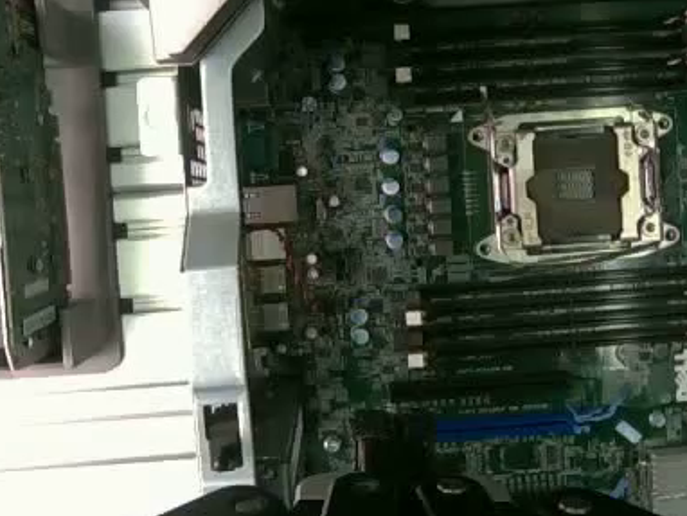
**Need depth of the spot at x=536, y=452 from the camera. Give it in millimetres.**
~363 mm

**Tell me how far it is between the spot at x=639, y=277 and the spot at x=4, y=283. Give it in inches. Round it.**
~12 in

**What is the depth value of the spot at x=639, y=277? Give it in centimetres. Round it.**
~35 cm

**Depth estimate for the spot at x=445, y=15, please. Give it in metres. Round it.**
~0.34 m

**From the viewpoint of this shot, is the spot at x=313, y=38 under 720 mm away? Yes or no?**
yes

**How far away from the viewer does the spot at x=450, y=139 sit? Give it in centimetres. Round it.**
~35 cm

